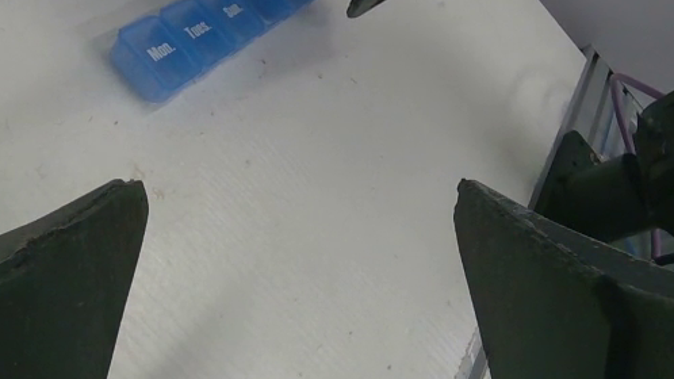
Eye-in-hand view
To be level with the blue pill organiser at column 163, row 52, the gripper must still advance 0.11 metres.
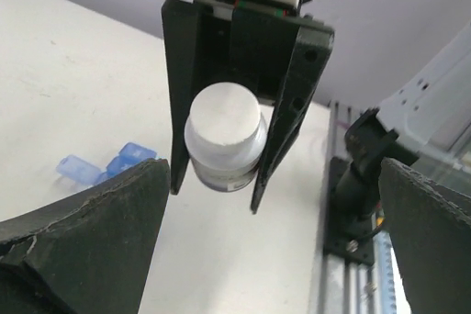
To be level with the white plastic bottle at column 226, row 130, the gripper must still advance 0.04 metres.
